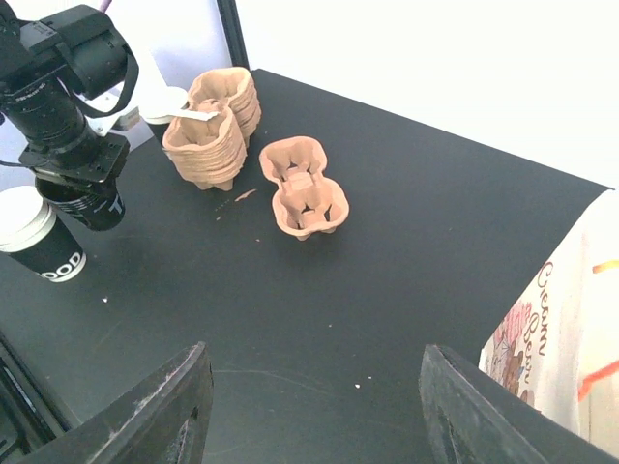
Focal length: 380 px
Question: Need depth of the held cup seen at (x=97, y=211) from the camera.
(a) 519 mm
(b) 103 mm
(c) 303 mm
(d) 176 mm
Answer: (a)

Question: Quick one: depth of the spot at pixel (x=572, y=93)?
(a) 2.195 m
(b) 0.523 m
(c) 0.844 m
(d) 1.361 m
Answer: (b)

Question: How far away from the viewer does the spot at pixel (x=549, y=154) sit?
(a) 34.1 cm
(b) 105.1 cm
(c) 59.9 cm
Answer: (c)

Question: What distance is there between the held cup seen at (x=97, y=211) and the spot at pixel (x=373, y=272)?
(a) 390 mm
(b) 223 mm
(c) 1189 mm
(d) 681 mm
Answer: (a)

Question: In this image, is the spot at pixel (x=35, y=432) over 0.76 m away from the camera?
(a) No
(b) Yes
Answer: (a)

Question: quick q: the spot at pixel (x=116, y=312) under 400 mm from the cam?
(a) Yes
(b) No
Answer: (b)

